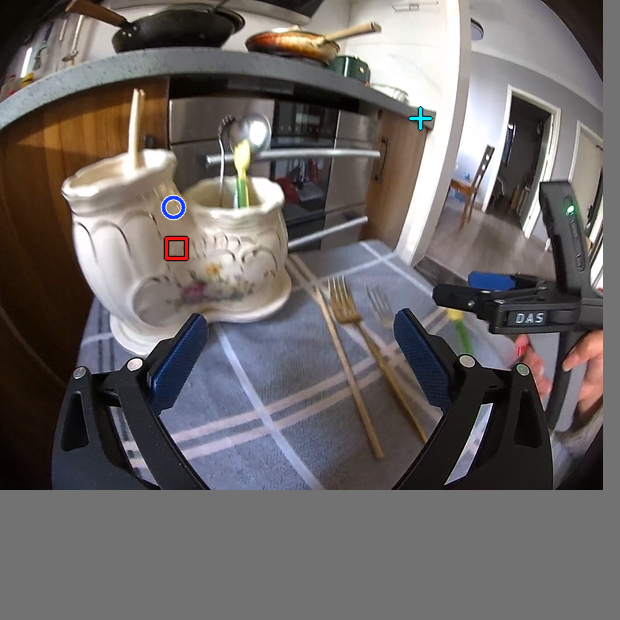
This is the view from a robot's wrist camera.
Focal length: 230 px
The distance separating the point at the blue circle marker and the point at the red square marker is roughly 26 millimeters.
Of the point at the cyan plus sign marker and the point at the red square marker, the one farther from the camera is the point at the cyan plus sign marker.
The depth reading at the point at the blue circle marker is 128 millimeters.
